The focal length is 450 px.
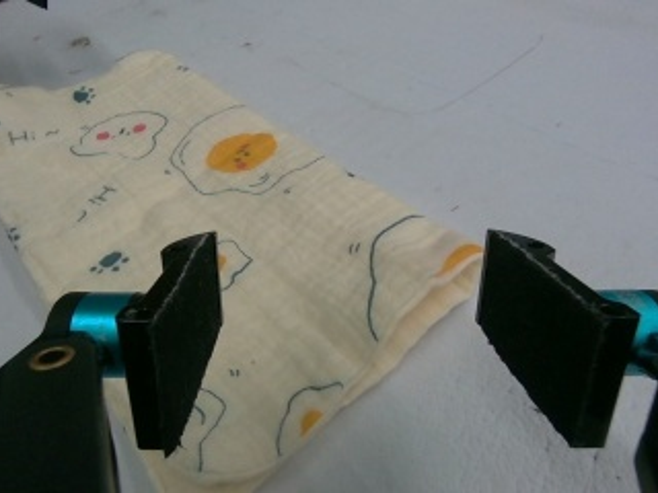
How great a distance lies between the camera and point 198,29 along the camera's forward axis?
0.361m

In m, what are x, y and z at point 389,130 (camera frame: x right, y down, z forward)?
(0.034, -0.065, 0.253)

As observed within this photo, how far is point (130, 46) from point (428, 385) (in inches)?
13.91

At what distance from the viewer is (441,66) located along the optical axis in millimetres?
293

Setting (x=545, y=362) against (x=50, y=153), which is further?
(x=50, y=153)

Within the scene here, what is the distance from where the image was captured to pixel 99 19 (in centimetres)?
39.8

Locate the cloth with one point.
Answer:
[208, 224]

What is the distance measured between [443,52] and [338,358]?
0.772ft

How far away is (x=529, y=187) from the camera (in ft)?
0.714

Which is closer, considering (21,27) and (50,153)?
(50,153)

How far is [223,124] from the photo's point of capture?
0.261m

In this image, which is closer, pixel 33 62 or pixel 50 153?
pixel 50 153

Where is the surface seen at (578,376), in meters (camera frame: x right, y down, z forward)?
(0.041, 0.021, 0.075)

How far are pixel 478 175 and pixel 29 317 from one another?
21.9cm

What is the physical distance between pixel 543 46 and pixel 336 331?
0.827ft

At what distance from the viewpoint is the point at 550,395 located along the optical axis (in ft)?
0.268

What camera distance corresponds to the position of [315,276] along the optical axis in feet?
0.613

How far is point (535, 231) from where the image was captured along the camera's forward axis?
0.657ft
